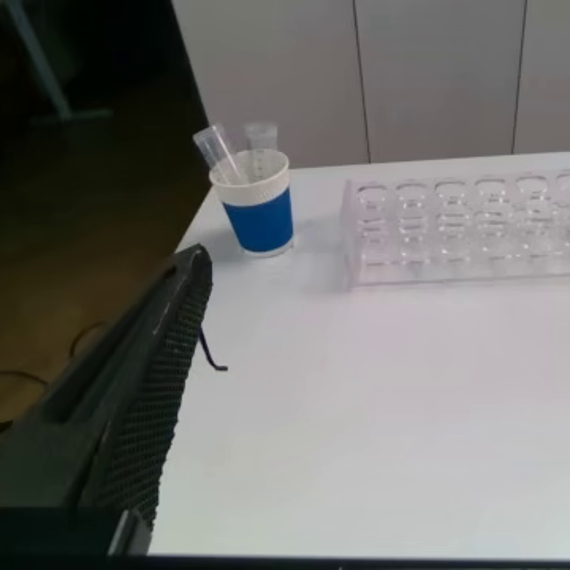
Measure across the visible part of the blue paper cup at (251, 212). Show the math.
Actual size ~ 10.3 cm
Opposite edges: (247, 150), (255, 253)
Apparent size = sqrt((255 - 247)**2 + (253 - 150)**2) = 103 px
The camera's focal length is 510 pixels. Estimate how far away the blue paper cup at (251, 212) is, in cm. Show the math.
Depth = focal length * actual size / apparent size = 510 * 10.3 / 103 = 51.0 cm
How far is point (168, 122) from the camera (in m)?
2.93
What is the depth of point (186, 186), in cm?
234.3
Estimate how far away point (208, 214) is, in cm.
61.2
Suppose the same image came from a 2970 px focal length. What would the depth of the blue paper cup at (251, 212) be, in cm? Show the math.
Depth = focal length * actual size / apparent size = 2970 * 10.3 / 103 = 297.0 cm
